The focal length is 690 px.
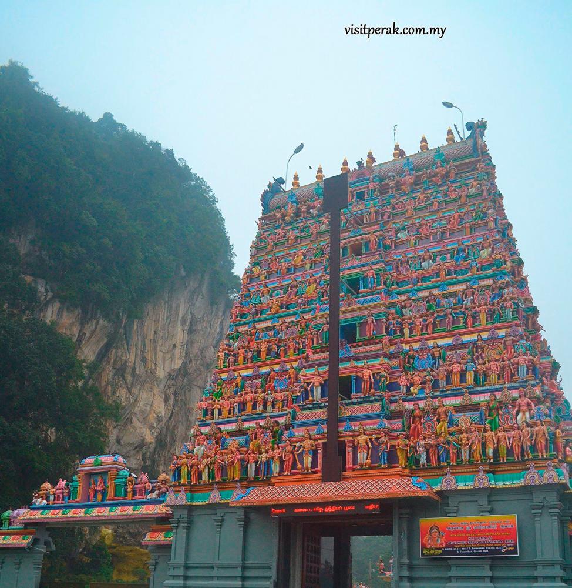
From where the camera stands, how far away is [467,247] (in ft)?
73.1

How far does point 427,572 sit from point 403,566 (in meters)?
0.61

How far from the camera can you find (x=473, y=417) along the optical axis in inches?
732

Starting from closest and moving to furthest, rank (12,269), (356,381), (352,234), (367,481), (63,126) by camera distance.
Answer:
(367,481) → (356,381) → (352,234) → (12,269) → (63,126)

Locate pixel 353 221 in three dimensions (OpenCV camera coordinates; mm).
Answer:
(2481, -2654, 25297)

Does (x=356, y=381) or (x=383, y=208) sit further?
(x=383, y=208)

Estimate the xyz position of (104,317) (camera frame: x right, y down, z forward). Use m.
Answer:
(-11.43, 1.50, 43.12)

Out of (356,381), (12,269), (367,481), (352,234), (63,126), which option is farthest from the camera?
(63,126)

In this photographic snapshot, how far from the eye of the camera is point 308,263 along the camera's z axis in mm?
25734

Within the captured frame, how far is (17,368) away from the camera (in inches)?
1400

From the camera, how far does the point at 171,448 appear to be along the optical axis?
165 ft

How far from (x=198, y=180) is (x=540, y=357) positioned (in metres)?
40.6

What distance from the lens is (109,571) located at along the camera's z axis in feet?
134

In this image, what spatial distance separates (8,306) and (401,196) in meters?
23.7

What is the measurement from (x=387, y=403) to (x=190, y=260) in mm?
33684

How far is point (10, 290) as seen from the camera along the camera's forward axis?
38.0 metres

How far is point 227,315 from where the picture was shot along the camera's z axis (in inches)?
2232

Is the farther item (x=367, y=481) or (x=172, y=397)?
(x=172, y=397)

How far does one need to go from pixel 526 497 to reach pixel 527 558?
1.40 metres

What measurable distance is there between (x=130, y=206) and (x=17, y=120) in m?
10.1

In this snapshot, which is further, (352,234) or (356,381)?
(352,234)

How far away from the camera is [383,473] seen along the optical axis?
1839cm

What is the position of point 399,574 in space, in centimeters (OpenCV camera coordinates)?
(291, 721, 1767)
